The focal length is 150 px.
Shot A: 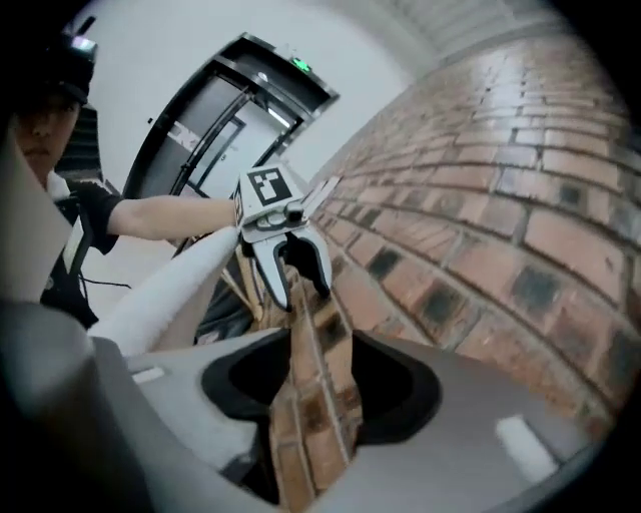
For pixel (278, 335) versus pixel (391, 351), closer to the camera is pixel (391, 351).
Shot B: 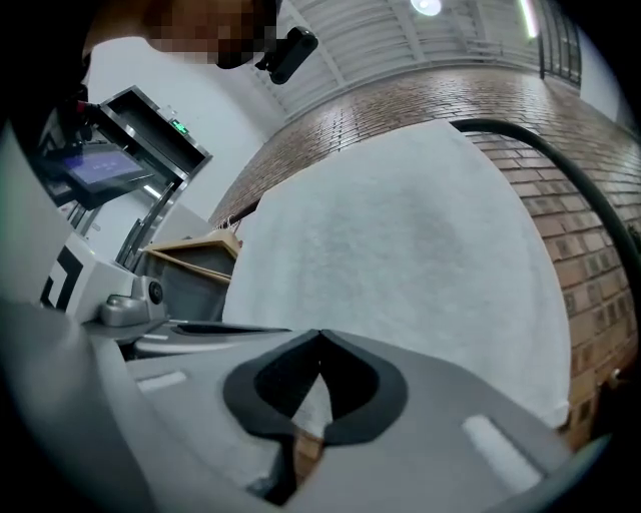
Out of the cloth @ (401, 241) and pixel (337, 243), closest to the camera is the cloth @ (401, 241).
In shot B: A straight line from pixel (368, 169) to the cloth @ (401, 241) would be 12 centimeters long.
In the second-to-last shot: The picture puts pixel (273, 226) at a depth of 20 centimeters.
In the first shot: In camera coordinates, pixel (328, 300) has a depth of 21 centimeters.
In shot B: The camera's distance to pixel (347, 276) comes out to 14 centimeters.
